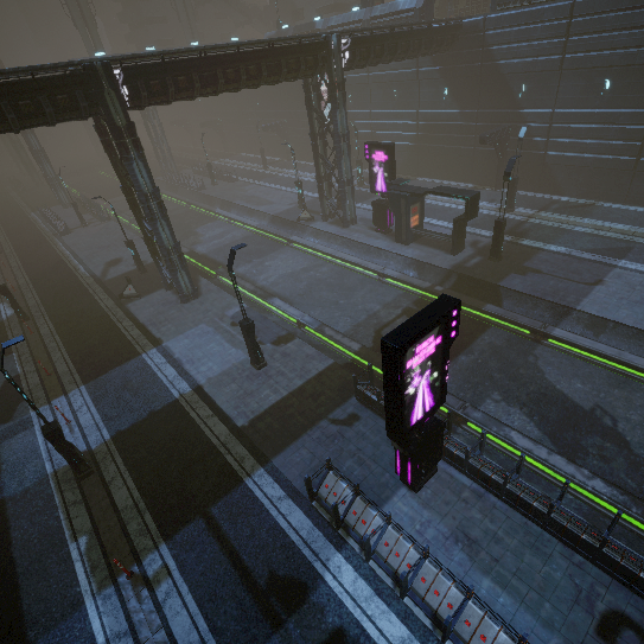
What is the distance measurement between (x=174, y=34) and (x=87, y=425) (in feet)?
251

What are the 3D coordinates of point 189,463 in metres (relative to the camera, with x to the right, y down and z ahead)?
(-4.72, 5.05, 13.60)

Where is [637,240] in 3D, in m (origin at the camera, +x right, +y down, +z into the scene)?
(18.78, -4.85, 22.13)

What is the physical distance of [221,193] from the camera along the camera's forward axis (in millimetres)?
43210

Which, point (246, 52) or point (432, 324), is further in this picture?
point (246, 52)

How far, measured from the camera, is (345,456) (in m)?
12.9

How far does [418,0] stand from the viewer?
31.6 m

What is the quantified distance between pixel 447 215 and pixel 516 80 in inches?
429

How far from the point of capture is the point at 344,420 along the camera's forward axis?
1417 cm

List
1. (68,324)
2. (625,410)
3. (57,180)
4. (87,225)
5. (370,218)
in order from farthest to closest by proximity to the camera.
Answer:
(57,180), (87,225), (370,218), (68,324), (625,410)

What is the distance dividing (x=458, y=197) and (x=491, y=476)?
16.1 m

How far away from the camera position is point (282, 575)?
10.1 meters

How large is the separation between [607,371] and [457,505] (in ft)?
32.6

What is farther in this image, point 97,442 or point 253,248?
point 253,248

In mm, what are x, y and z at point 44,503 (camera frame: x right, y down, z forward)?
(-9444, 6203, 13101)

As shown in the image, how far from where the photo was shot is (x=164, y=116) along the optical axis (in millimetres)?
78445

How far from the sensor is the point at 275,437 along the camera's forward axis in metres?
14.0

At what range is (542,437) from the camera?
1359cm

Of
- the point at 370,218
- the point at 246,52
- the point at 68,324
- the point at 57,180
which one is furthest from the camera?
the point at 57,180

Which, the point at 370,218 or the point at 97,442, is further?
the point at 370,218

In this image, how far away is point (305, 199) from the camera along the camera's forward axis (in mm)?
37253

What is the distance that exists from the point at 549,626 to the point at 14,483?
1733cm

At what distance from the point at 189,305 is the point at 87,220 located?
2712 centimetres
